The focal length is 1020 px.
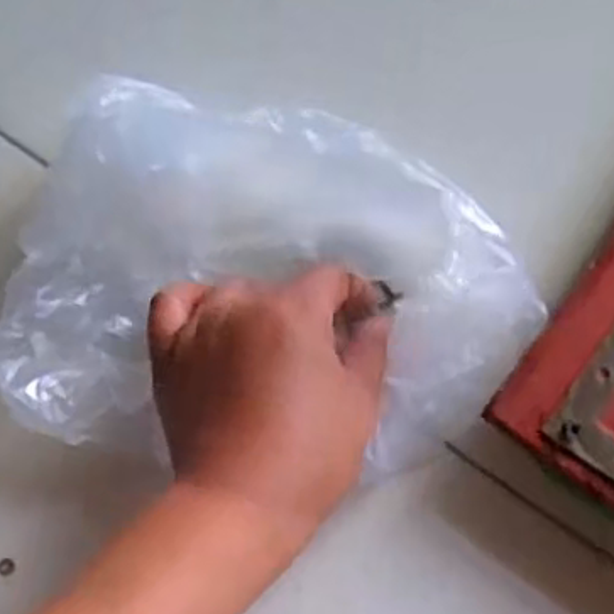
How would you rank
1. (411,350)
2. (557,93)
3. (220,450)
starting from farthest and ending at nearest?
(557,93)
(411,350)
(220,450)

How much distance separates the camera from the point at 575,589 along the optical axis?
1.385 ft

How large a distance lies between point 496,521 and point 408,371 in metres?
0.074

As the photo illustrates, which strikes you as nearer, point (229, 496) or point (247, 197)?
point (229, 496)

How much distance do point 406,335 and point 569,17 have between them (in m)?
0.169

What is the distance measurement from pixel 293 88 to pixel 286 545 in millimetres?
225

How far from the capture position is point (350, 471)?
367 millimetres

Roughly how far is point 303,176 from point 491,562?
181 mm

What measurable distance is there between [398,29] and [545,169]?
3.67 inches

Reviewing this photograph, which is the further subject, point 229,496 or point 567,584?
point 567,584

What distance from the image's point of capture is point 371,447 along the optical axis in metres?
0.404

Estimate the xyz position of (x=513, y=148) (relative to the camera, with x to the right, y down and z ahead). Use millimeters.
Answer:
(93, -71, 472)

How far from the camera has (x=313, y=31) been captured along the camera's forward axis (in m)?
0.482

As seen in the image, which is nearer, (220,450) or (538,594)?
(220,450)

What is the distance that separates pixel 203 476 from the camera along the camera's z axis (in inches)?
13.78

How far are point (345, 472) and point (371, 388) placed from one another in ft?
0.166

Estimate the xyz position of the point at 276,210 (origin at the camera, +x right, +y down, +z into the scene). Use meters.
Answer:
(-0.013, -0.041, 0.443)

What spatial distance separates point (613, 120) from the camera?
0.466 metres

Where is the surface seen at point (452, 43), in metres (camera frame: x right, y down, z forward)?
(0.066, -0.120, 0.480)

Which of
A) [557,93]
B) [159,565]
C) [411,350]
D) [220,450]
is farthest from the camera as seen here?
[557,93]

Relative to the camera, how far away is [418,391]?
16.66 inches

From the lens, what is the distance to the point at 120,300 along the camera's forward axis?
43.6 cm

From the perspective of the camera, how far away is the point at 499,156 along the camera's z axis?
1.550ft
